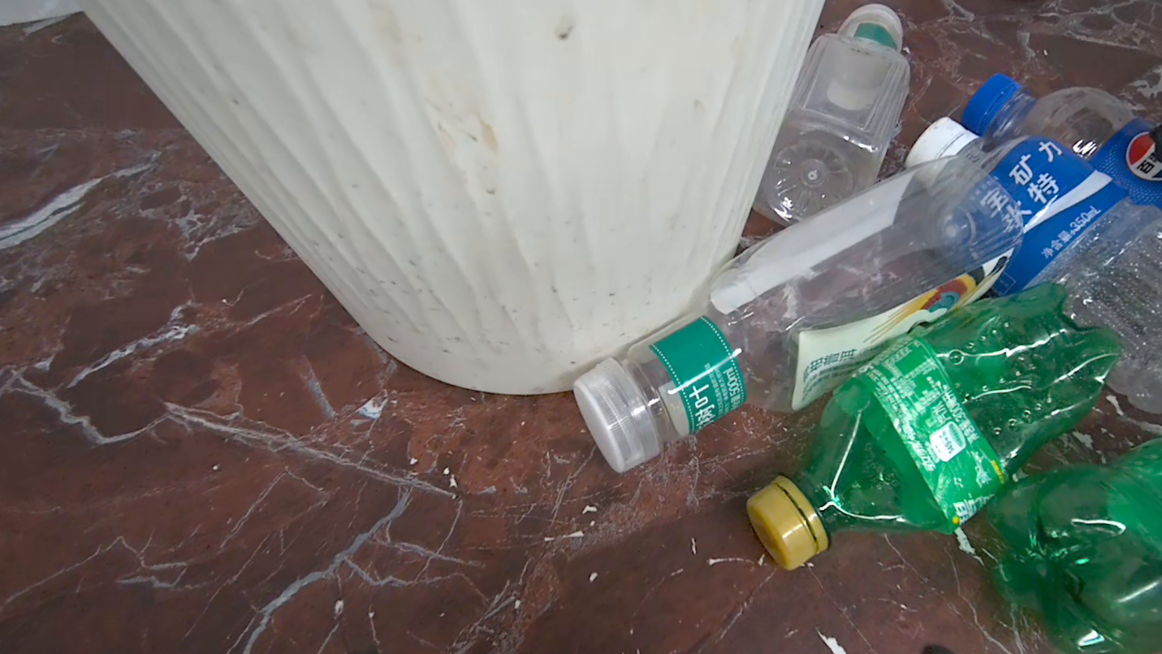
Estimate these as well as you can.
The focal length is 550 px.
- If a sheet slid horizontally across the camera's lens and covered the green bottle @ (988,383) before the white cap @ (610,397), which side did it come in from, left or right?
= right
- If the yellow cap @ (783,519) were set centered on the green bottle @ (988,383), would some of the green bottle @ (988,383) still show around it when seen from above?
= yes
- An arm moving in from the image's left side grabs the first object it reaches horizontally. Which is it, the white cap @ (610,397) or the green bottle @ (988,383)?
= the white cap
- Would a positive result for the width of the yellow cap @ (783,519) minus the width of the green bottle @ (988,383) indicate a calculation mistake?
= yes
